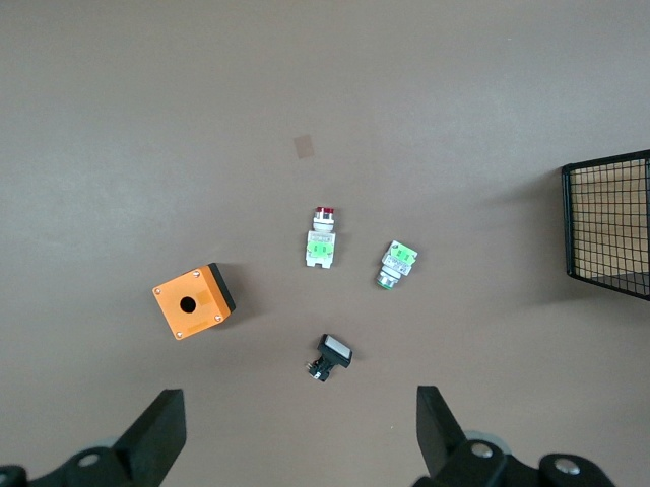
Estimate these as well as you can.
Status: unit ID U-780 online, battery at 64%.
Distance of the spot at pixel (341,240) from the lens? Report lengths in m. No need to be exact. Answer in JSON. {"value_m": 0.56}
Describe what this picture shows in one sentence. A plain grey surface holds an orange box with a round hole and a few small electrical-looking parts, with a black wire basket at the right and dark gripper parts along the bottom.
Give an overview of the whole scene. Several small parts are spread out on a smooth grey surface, seen from above. An orange box with a hole sits to the left, two white and green parts and a black one lie near the middle, and part of a black mesh basket is at the right edge. Black gripper parts reach in from the bottom.
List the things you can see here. There is an orange box with a black base, two white and green parts, a small black part with a light top, a black wire basket and some black gripper parts.
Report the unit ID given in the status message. The unit ID is U-780.
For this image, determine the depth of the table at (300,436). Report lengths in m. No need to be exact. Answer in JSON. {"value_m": 0.60}
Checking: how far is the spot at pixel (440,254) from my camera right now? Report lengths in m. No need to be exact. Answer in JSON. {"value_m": 0.56}
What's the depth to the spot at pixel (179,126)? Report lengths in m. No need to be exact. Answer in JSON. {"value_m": 0.55}
